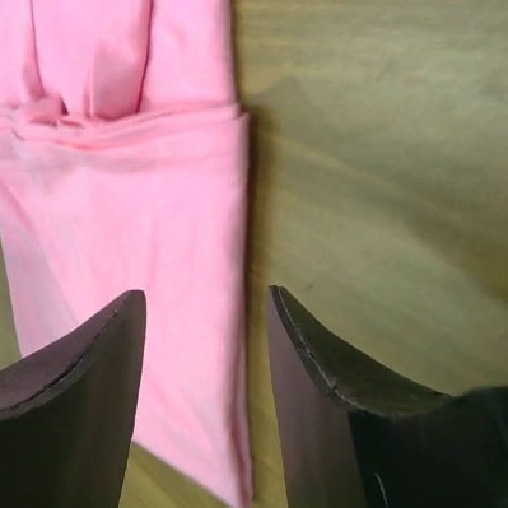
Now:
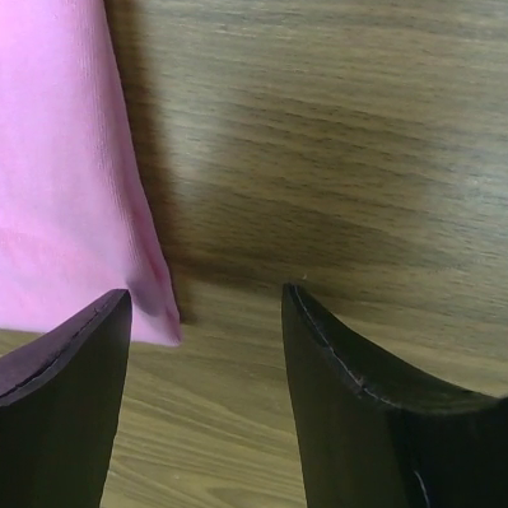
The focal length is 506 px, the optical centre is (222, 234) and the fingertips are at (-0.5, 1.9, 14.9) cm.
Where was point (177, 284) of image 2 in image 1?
[256, 470]
